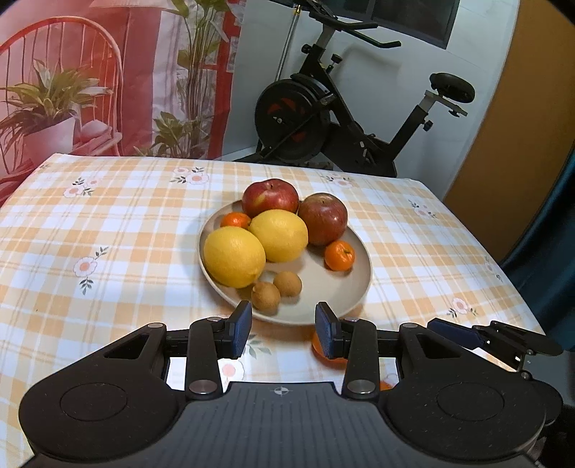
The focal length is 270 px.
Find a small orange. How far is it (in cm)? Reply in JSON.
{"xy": [340, 254], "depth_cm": 29.9}
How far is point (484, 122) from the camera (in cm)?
58.1
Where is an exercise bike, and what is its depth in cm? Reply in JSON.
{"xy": [294, 125], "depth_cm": 130.5}
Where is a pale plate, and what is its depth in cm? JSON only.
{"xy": [344, 289], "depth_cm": 29.0}
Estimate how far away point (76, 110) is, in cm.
42.5
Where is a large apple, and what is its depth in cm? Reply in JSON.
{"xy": [322, 212], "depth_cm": 30.6}
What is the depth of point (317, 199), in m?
0.316
